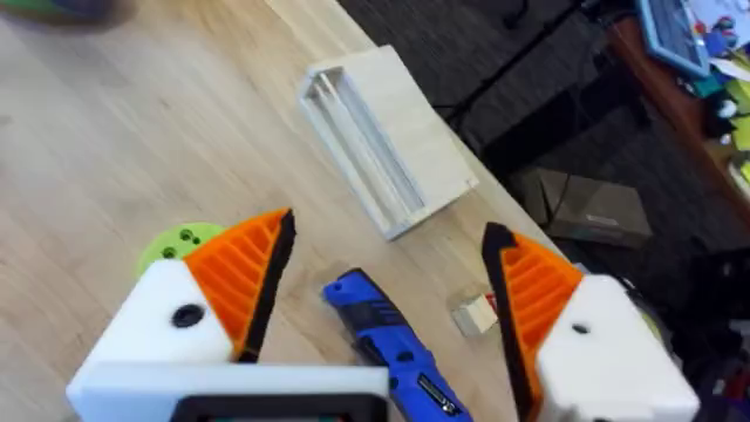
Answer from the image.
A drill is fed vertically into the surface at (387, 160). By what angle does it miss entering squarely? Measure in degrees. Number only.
77
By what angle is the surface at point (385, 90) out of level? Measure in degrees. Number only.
0
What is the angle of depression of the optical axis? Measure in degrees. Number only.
57
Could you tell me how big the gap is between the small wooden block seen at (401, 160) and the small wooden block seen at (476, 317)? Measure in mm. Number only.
96
